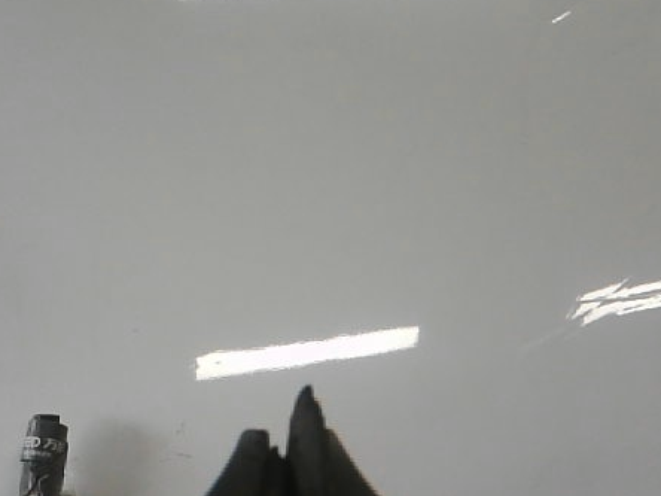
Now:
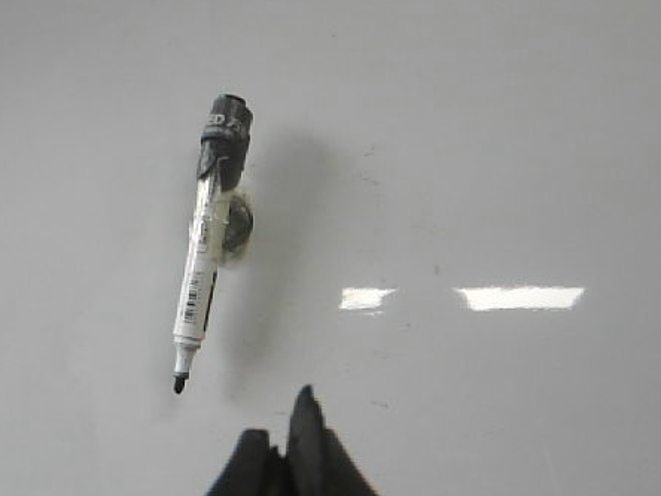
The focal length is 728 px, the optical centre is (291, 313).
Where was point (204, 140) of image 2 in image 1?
[23, 461]
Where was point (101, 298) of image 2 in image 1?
out of view
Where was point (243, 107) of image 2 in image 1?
[57, 425]
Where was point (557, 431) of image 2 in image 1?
out of view
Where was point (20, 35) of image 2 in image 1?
out of view
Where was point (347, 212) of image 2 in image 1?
[167, 486]
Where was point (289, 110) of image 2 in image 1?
[102, 403]
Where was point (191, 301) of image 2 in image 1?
out of view
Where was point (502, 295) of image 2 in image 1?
out of view
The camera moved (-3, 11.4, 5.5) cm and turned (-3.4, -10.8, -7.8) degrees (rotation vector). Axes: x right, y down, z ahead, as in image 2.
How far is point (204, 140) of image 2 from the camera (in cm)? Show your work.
Same point in image 1: (23, 461)
Lens distortion: small
Corrected for the turn = (23, 461) rotated by (3.4, 10.8, 7.8) degrees = (158, 384)
Disparity in y = 384 - 140 = 244 px
Pixels from centre = 384 - 313 = 71 px
Depth = (focal length * move down - pixels from centre * move ahead) / disparity = (728 * 11.4 - 71 * 5.5) / 244 = (8299.2 - 390.5) / 244 = 7908.7 / 244 = 32.4 cm
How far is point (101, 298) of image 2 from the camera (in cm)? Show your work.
Same point in image 1: out of view, so can't triangulate
Estimated depth ~ 35.4 cm
